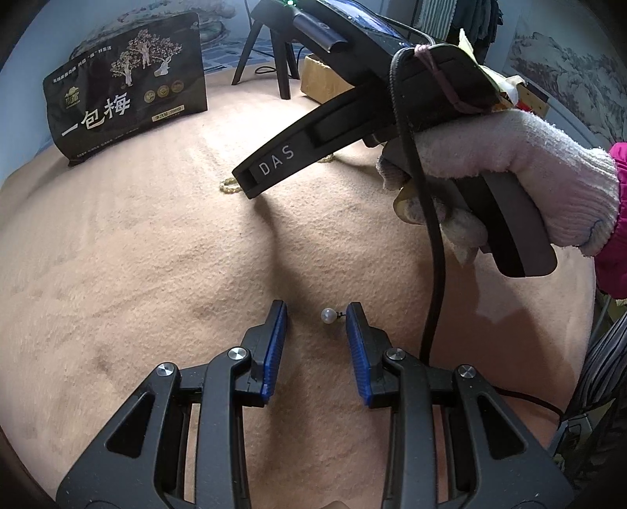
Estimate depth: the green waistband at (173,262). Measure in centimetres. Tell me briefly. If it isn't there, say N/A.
N/A
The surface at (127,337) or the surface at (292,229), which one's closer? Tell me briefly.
The surface at (127,337) is nearer the lens.
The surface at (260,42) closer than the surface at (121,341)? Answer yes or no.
No
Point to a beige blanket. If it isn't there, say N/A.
(157,255)
